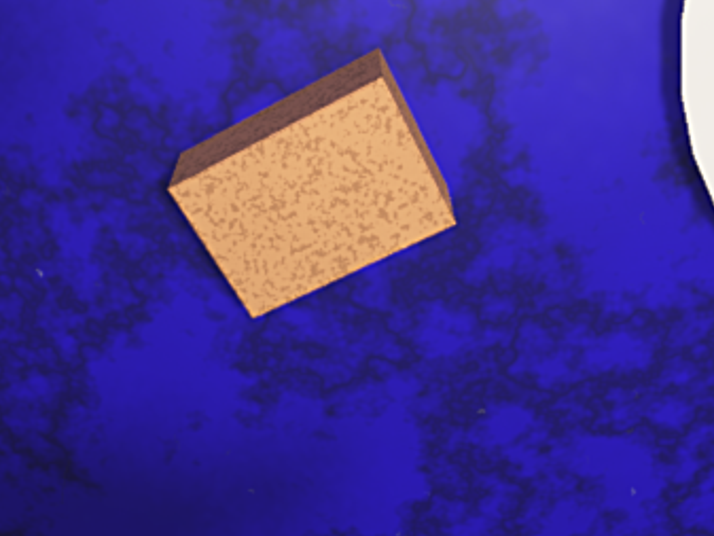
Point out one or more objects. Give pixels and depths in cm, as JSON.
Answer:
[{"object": "box", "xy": [314, 187], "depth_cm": 34.2}]

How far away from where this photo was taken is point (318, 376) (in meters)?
0.419

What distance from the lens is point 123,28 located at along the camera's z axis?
352 millimetres

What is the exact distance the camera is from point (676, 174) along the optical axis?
380 millimetres

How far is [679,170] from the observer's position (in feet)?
1.244

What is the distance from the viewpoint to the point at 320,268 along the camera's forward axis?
35.6cm
